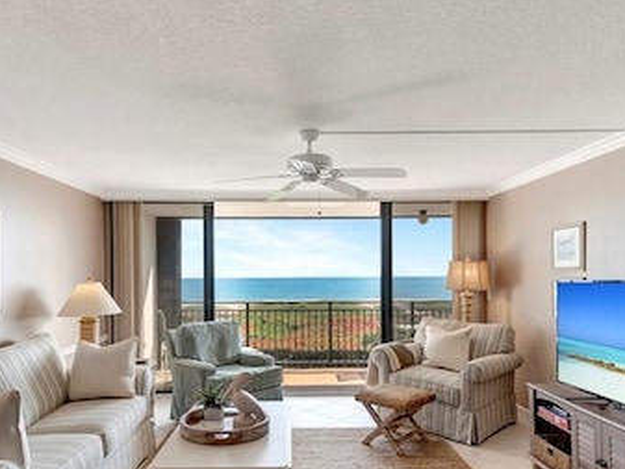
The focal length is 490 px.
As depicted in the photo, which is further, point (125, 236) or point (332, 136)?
point (125, 236)

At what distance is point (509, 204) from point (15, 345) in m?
4.67

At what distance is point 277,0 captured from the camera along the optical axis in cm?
174

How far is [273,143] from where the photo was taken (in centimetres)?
347

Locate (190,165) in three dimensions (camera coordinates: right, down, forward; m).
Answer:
(-1.04, -0.56, 4.15)

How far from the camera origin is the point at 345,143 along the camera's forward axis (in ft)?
11.5

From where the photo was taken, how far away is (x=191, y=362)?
4.49 m

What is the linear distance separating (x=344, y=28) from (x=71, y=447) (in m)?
2.42

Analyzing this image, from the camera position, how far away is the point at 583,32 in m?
2.02

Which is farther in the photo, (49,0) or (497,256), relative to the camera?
(497,256)

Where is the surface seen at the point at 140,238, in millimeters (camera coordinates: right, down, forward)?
(-1974, 62, 5484)

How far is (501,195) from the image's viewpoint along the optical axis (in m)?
5.40

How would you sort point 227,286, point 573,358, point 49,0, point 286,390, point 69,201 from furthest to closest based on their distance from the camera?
point 227,286, point 286,390, point 69,201, point 573,358, point 49,0

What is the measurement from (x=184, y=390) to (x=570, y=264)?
3.53m

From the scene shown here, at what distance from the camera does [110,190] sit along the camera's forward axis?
5.23 metres

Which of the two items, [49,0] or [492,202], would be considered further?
[492,202]

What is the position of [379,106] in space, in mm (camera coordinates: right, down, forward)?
(361, -692, 2782)

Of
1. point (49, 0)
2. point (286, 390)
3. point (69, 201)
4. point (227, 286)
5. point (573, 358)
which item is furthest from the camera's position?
point (227, 286)

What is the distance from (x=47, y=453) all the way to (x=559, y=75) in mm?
3139

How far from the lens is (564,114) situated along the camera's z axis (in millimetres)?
3006

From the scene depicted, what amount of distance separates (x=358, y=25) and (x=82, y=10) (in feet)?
3.26

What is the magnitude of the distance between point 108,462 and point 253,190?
3.15 metres

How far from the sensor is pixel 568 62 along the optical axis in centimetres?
228
